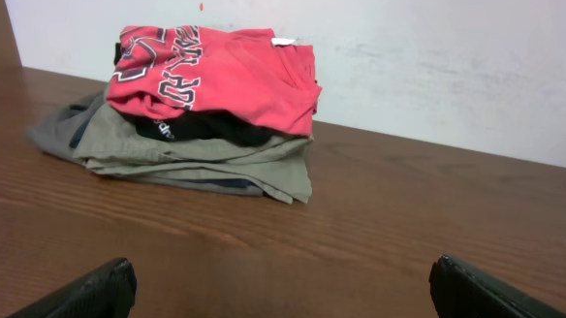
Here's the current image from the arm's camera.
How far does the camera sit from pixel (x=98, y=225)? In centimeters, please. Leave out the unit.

31.4

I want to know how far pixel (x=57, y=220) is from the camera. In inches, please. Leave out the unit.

12.2

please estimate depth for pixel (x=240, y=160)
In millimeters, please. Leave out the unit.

378

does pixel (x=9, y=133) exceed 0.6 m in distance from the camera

Nope.

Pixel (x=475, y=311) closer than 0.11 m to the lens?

Yep.

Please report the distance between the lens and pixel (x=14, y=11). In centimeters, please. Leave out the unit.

57.3

